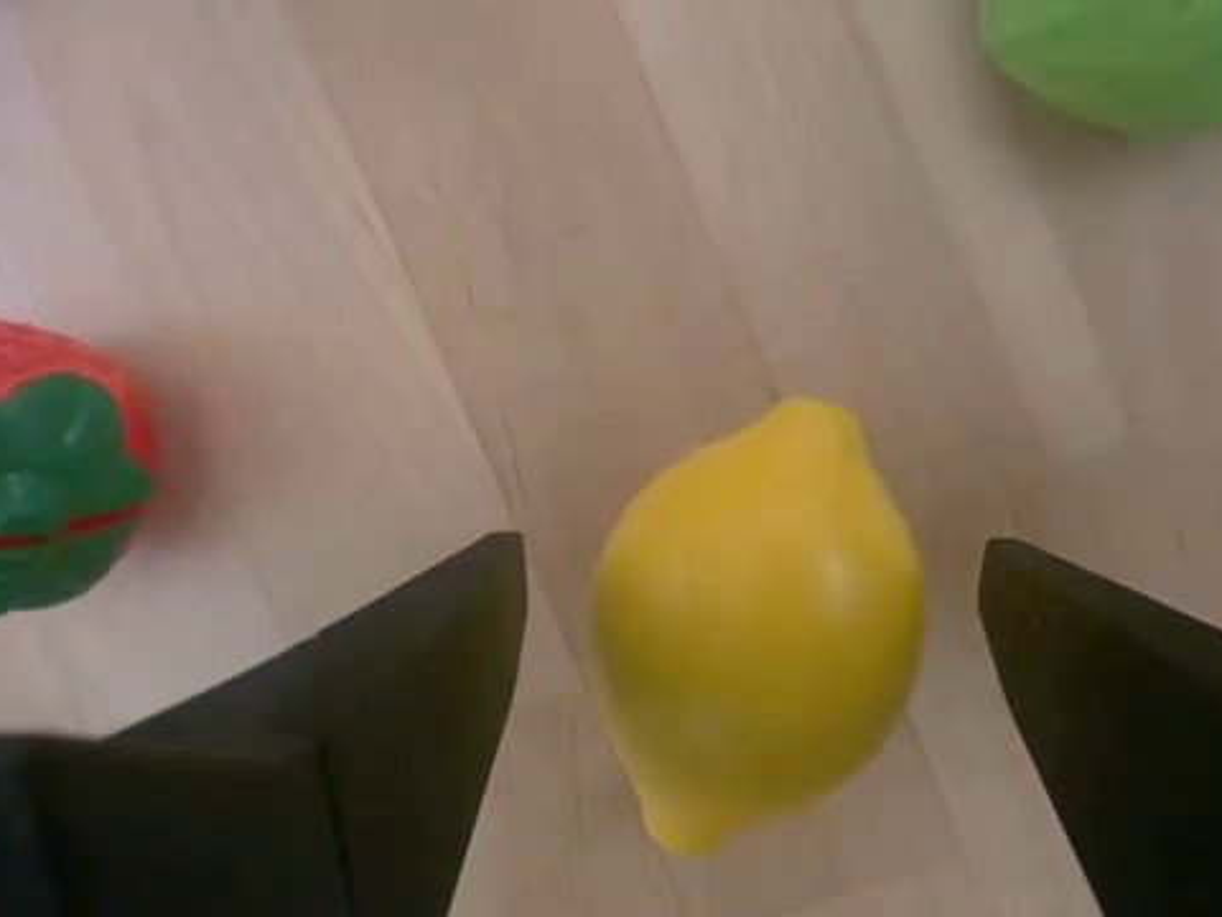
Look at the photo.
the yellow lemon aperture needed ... 4.3 cm
